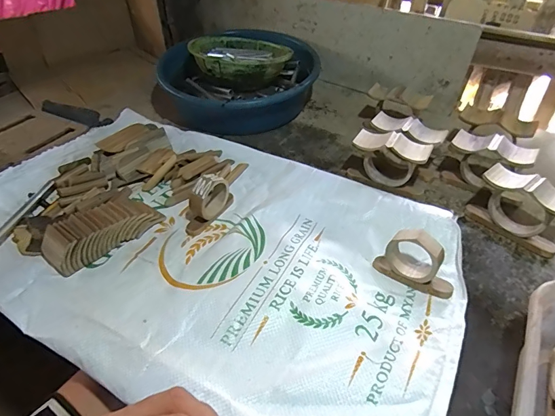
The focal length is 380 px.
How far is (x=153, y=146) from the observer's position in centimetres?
71.2

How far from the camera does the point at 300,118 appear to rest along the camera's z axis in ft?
2.804

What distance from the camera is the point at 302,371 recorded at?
1.363 feet

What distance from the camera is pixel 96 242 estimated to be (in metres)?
0.530

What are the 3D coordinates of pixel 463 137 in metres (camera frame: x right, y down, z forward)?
(0.307, -0.117, 0.627)

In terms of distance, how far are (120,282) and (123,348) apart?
104 millimetres

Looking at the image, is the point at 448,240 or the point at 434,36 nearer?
the point at 448,240

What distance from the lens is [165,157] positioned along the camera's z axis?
2.263 feet

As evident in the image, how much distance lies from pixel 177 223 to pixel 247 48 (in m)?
0.516

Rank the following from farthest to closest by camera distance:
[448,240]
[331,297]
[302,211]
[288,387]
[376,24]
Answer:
[376,24], [302,211], [448,240], [331,297], [288,387]

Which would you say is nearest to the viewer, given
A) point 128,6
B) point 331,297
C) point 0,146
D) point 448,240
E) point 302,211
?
point 331,297

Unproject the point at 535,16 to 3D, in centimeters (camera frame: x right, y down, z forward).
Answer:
(48.4, -35.9, 70.4)

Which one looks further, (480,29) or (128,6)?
(128,6)

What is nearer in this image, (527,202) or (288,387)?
(288,387)

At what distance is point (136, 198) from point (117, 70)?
606 millimetres

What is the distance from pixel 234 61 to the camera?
2.479 feet

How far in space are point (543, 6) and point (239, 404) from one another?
2.734 feet

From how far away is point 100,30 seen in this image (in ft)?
3.626

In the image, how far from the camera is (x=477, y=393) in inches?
15.93

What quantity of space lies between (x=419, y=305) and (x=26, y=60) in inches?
46.44

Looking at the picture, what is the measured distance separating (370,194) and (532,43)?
0.433m

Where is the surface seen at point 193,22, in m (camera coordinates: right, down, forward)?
(-0.229, -0.505, 1.029)

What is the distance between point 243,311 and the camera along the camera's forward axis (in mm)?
464
